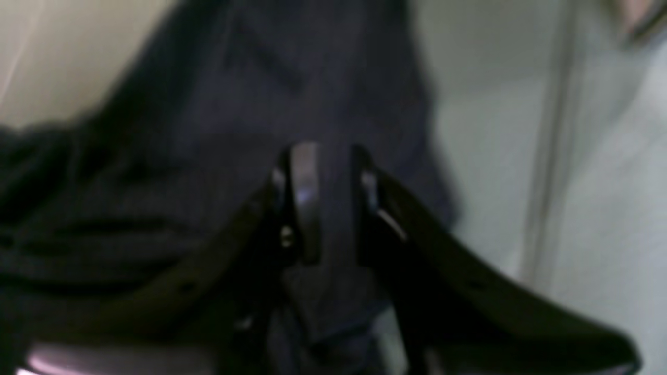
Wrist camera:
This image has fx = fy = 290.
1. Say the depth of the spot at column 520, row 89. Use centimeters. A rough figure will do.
Close to 18 cm.
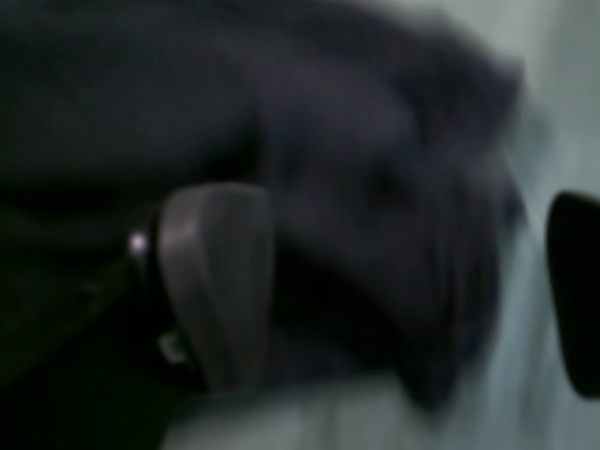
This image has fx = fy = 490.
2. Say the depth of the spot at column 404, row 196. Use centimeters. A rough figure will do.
Close to 17 cm.
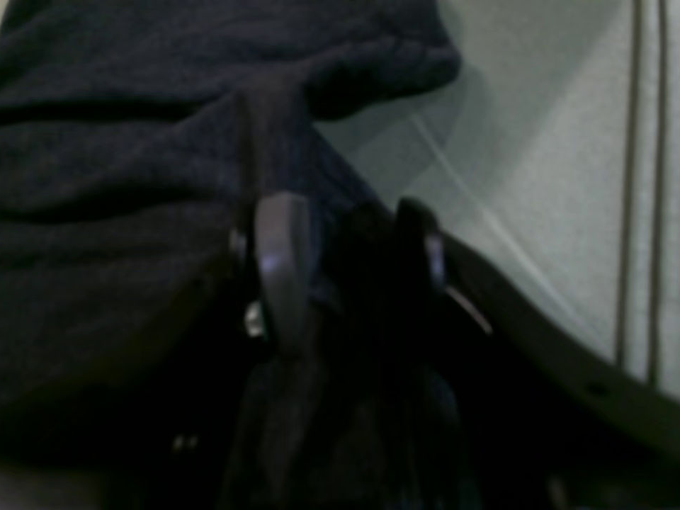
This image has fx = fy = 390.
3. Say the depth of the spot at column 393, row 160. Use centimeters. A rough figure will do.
Close to 13 cm.
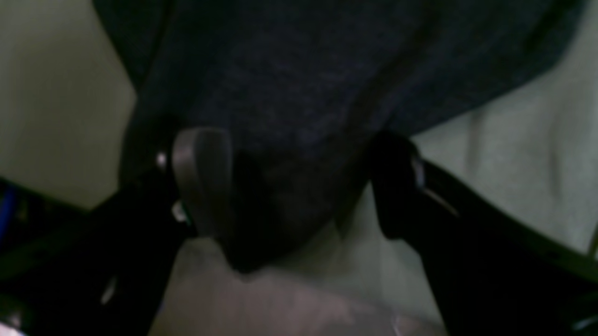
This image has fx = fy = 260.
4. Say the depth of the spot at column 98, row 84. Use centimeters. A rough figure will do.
Close to 14 cm.
